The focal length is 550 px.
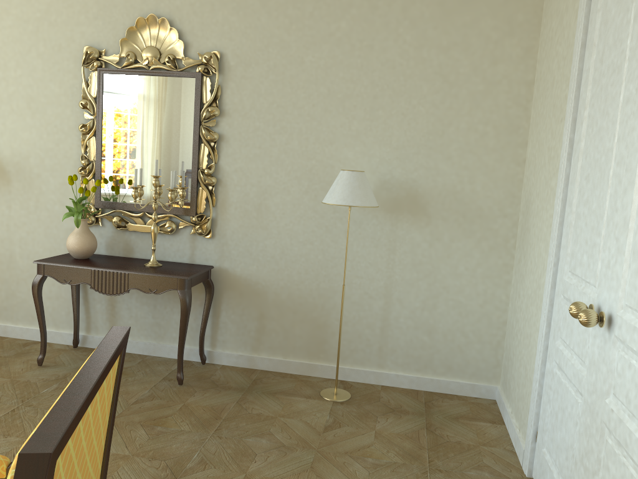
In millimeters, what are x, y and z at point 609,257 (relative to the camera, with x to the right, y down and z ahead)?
(1108, 70, 2111)

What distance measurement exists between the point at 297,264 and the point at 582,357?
2.20 meters

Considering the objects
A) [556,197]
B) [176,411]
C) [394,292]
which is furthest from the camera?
[394,292]

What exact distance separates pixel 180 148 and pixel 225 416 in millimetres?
1952

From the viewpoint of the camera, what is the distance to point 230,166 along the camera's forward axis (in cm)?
410

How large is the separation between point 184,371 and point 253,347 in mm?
535

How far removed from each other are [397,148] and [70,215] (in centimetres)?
238

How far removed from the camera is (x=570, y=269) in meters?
2.60

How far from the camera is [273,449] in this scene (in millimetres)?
3034

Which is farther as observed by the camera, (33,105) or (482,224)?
(33,105)

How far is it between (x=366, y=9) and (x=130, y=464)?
3.18 m

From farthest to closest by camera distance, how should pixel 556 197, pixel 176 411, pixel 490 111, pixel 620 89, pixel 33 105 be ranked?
pixel 33 105 > pixel 490 111 > pixel 176 411 > pixel 556 197 > pixel 620 89

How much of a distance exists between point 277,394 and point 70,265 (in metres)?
1.68

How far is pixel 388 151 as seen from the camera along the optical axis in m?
3.90

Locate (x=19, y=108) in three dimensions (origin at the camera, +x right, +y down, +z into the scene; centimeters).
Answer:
(-235, -103, 432)

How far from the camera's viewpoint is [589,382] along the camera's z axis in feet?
7.21

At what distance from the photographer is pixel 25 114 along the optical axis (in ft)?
14.2

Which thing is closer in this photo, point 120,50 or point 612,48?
point 612,48

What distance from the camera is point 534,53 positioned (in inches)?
145

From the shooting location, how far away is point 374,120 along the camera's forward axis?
3.89 metres

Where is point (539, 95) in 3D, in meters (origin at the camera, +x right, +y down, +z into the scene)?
(1.41, -0.92, 3.53)

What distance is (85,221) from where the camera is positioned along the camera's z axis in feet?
13.2

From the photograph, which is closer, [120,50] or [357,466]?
[357,466]
